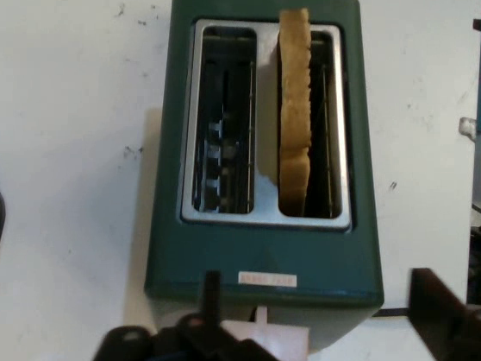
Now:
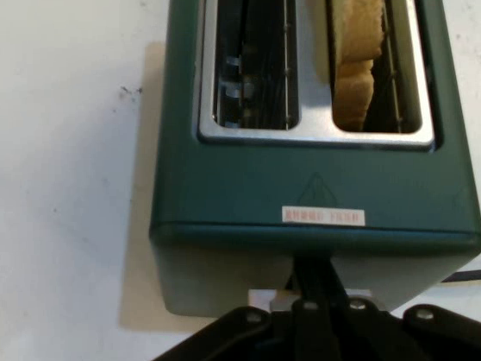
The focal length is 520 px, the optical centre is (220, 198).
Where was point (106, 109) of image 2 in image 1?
[113, 166]
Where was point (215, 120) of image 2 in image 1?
[193, 205]
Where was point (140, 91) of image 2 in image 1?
[141, 150]
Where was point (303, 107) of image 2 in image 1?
[258, 196]
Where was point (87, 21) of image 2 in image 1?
[98, 90]
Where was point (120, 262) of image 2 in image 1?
[122, 296]
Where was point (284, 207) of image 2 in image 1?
[240, 272]
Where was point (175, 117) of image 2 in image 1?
[165, 204]
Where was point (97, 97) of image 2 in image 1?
[106, 155]
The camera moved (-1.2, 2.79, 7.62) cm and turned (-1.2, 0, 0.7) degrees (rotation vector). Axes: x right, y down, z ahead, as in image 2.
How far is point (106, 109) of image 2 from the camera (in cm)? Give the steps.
Match in image 1: (113, 166)
Lens distortion: small
With the camera's turn undone = (113, 166) rotated by (1.2, 0, -0.7) degrees = (112, 156)
Shift in y = 156 − 109 = 47 px
Pixels from centre = 156 − 198 = -42 px
Depth = (focal length × move down − pixels from centre × move ahead) / shift = (520 × 2.79 − (-42) × 7.62) / 47 = (1450.8 − (-320.04)) / 47 = 1770.84 / 47 = 37.7 cm
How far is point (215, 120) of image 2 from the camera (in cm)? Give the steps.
Match in image 1: (193, 205)
Lens distortion: small
With the camera's turn undone = (193, 205) rotated by (1.2, 0, -0.7) degrees = (193, 194)
Shift in y = 194 − 120 = 74 px
Pixels from centre = 194 − 198 = -4 px
Depth = (focal length × move down − pixels from centre × move ahead) / shift = (520 × 2.79 − (-4) × 7.62) / 74 = (1450.8 − (-30.48)) / 74 = 1481.28 / 74 = 20.0 cm
